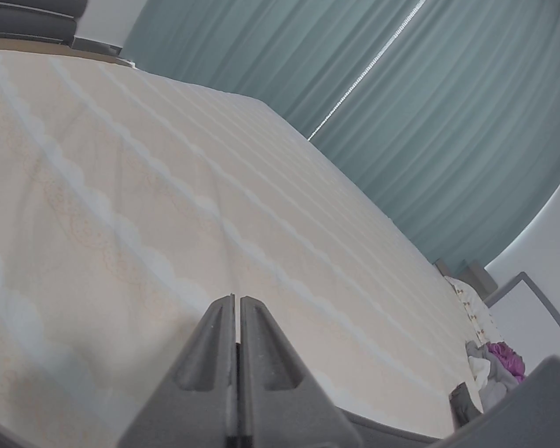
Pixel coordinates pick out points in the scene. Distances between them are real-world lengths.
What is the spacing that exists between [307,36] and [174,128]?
1324 mm

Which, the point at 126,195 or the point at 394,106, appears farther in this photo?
the point at 394,106

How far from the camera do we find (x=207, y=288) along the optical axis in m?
0.141

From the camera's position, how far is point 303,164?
1.958 ft

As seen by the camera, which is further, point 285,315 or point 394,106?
point 394,106

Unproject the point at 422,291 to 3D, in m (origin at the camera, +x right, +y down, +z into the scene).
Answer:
(0.393, 0.193, 0.586)

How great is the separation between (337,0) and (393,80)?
0.584 metres

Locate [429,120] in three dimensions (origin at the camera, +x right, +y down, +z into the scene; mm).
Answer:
(926, -579, 1187)

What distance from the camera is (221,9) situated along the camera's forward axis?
104.8 cm

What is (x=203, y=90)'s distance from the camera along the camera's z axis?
46.7 cm

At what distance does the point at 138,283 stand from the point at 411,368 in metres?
0.328

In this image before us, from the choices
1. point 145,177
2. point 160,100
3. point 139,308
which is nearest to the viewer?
point 139,308

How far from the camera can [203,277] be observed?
14.3cm

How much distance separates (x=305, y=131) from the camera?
1.321 meters

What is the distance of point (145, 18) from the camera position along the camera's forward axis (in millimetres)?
1103

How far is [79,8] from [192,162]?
1.788 m

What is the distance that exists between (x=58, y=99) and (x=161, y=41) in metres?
1.738

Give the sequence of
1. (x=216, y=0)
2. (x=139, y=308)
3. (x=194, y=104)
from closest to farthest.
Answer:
(x=139, y=308) → (x=194, y=104) → (x=216, y=0)

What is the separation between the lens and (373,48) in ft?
3.469

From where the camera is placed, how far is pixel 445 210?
1419 mm

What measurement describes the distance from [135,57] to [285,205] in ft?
6.420

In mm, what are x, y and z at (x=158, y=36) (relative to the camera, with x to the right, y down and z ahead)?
(-857, -1377, 1167)

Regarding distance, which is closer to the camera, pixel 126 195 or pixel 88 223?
pixel 88 223
